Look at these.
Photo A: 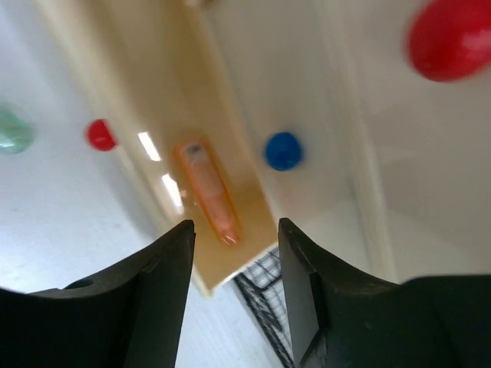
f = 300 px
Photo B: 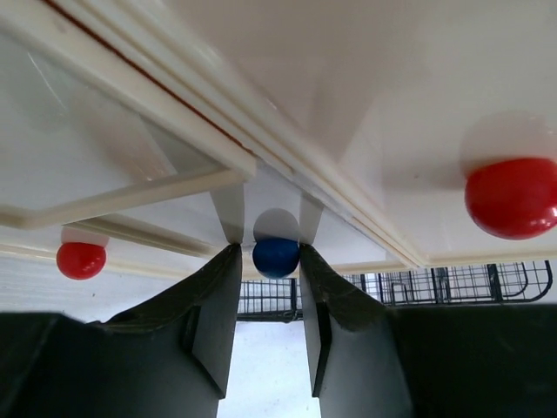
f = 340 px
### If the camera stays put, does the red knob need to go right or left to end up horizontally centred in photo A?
right

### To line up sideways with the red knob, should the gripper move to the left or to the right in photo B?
right

